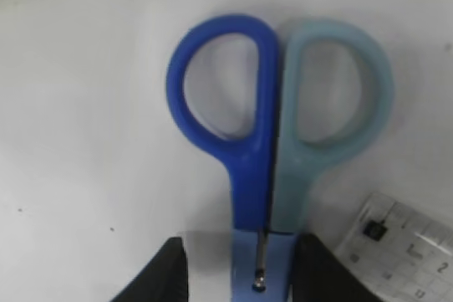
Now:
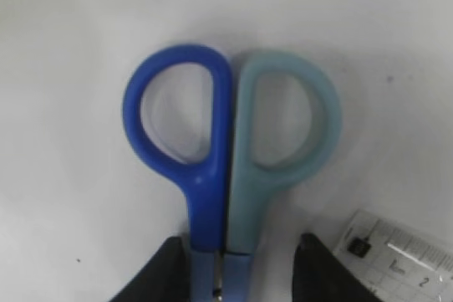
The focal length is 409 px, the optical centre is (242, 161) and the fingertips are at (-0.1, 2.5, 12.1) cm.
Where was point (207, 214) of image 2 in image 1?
[250, 192]
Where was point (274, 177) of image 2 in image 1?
[320, 154]
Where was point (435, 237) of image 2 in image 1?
out of view
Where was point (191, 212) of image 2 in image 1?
[234, 189]
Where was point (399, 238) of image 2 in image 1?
[417, 222]
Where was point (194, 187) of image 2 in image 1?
[237, 164]
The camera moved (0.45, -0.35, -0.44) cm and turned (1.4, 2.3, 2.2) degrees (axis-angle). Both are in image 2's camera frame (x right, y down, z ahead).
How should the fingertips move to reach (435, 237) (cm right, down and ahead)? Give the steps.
In image 1: out of view, so can't triangulate
Depth by eye ≈ 11.4 cm
Right of the camera = (x − centre x) × depth / focal length = (435 − 242) × 11.4 / 409 = 5.4 cm
Down from the camera = (y − centre y) × depth / focal length = (237 − 161) × 11.4 / 409 = 2.1 cm
Offset = (right, down, depth) − fingertips = (5.4, 2.1, 11.4) − (-0.1, 2.5, 12.1) = (5.5, -0.4, -0.7) cm
Is that point where the fingertips would close? no
